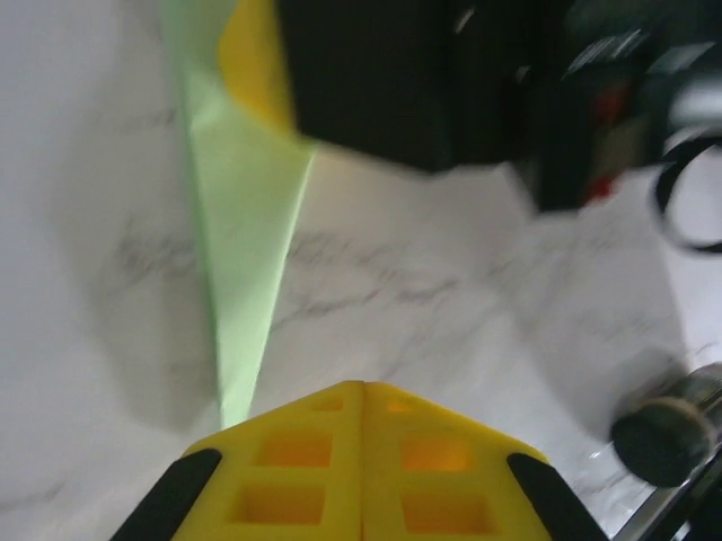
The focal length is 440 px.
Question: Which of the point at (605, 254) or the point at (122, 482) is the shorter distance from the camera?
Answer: point at (122, 482)

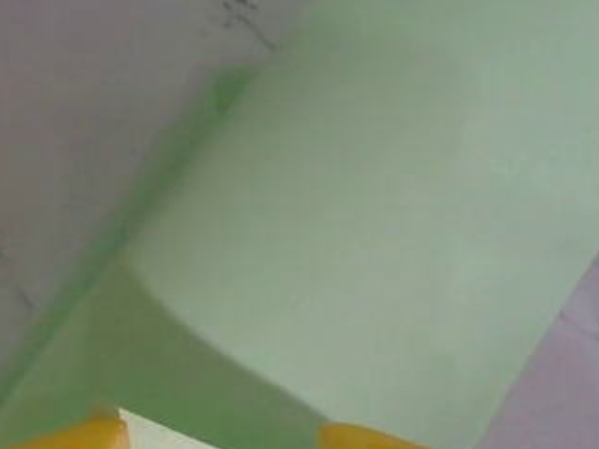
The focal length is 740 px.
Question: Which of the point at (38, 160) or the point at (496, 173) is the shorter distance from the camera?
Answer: point at (38, 160)

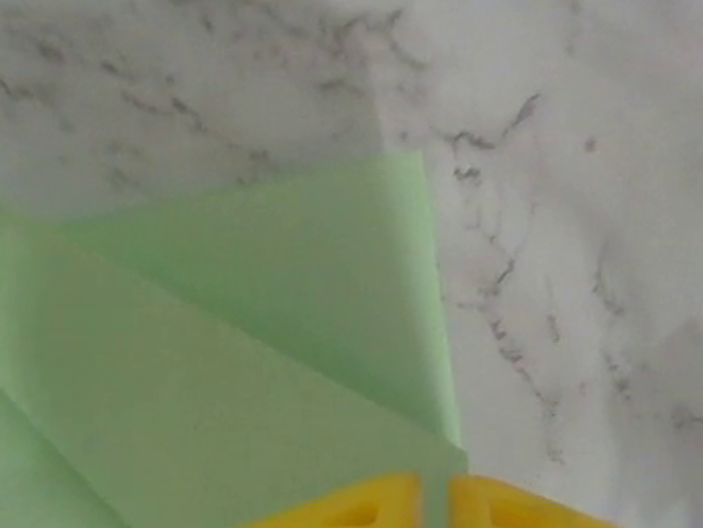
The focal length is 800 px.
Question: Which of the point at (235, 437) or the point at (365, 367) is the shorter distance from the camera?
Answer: point at (235, 437)

